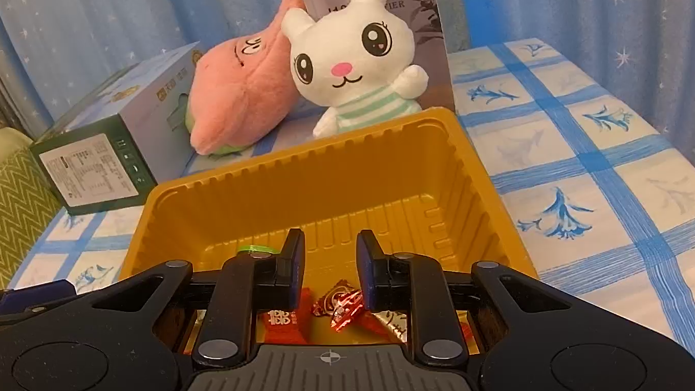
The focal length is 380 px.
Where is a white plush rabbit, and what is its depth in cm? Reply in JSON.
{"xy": [351, 60], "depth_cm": 32.3}
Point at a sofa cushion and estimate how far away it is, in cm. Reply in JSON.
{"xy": [11, 208], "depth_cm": 84.9}
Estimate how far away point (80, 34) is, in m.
0.831
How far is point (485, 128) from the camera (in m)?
0.383
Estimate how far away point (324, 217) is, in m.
0.327
